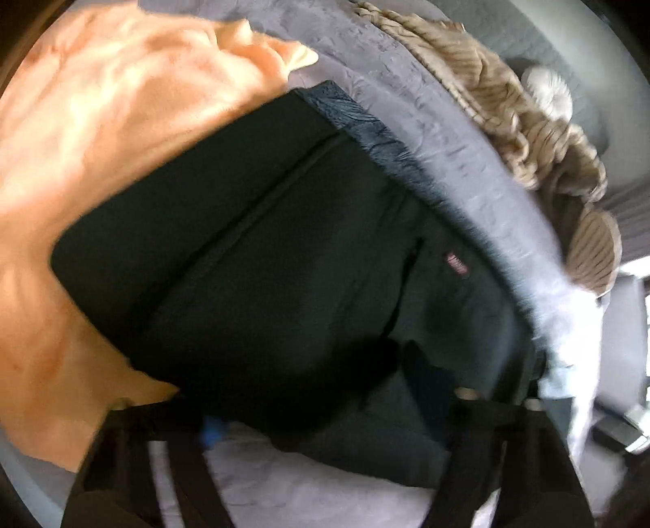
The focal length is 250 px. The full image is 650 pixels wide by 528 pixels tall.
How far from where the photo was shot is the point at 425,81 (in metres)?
0.221

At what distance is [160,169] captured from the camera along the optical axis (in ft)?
0.252

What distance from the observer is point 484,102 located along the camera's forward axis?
0.318m

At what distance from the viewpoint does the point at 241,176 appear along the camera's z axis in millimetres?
86

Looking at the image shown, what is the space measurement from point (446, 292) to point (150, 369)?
0.140 meters

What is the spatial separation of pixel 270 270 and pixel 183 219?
3.7 centimetres

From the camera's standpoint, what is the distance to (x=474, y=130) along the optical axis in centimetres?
23.8

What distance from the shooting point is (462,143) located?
20.4cm

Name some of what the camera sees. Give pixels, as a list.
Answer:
- orange blanket (101,134)

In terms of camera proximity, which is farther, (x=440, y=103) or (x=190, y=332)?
(x=440, y=103)

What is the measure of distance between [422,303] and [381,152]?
8.1 cm

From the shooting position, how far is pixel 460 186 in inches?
7.22

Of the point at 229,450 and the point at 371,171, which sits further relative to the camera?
the point at 371,171

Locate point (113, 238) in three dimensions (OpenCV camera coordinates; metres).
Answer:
(-0.075, -0.013, 0.063)

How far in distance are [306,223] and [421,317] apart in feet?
0.226

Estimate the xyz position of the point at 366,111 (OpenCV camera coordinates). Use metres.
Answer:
(0.024, -0.097, 0.123)

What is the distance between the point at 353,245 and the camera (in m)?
0.101

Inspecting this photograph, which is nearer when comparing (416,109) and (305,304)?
(305,304)
